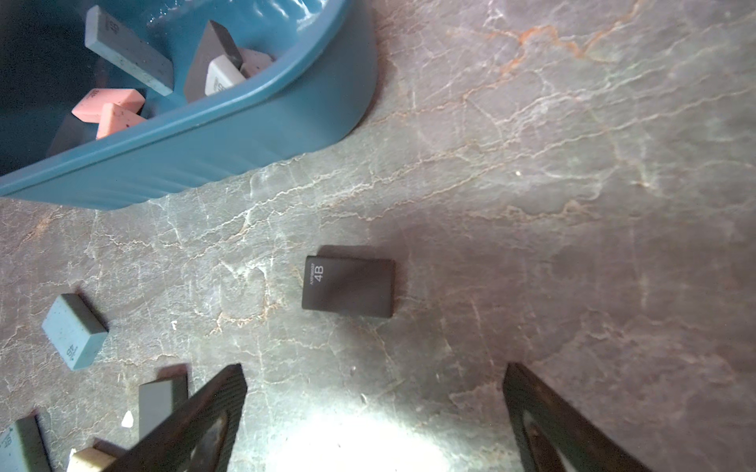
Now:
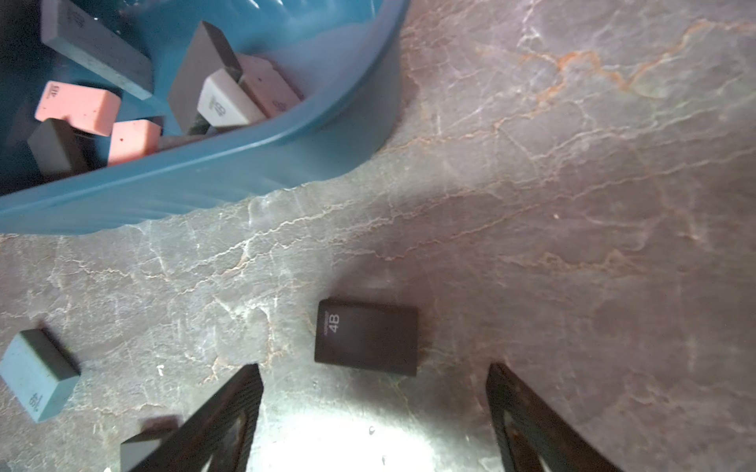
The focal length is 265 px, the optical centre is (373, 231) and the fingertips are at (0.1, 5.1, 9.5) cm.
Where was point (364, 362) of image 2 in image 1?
[345, 307]
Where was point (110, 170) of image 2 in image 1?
[128, 131]
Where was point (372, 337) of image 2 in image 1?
[352, 285]
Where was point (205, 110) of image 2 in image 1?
[210, 92]
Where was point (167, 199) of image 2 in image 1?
[179, 168]
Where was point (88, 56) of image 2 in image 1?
[121, 57]
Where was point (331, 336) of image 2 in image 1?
[316, 285]
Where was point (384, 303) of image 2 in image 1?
[365, 258]
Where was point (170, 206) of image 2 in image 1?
[182, 176]
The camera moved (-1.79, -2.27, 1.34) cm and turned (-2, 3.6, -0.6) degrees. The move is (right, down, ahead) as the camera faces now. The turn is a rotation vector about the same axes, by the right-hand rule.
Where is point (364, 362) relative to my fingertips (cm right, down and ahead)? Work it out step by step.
In image 1: (345, 307)
Lens distortion: small
Corrected for the turn = (345, 307) rotated by (2, -3.6, 0.6) degrees = (328, 297)
Parallax in y = 297 - 362 = -65 px
Pixels from centre = 297 - 231 = 66 px
Depth = (focal length × move down - pixels from centre × move ahead) / parallax = (265 × (-2.27) - 66 × 1.34) / (-65) = (-601.55 - 88.44) / (-65) = -689.99 / (-65) = 10.6 cm
Right of the camera ≈ -0.4 cm
Down from the camera ≈ 4.9 cm
From the fingertips = (right, down, depth) - fingertips = (-0.4, 4.9, 10.6) - (0.1, 5.1, 9.5) = (-0.5, -0.2, 1.1) cm
Between the fingers? maybe
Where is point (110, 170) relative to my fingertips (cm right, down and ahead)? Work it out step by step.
In image 1: (128, 131)
Lens distortion: small, but non-square pixels can throw off triangulation
Depth ≈ 7.7 cm
Right of the camera = (x - centre x) × depth / focal length = (110 - 373) × 7.7 / 265 = -7.6 cm
Down from the camera = (y - centre y) × depth / focal length = (170 - 231) × 7.7 / 265 = -1.8 cm
From the fingertips = (right, down, depth) - fingertips = (-7.6, -1.8, 7.7) - (0.1, 5.1, 9.5) = (-7.7, -6.9, -1.8) cm
Between the fingers? no
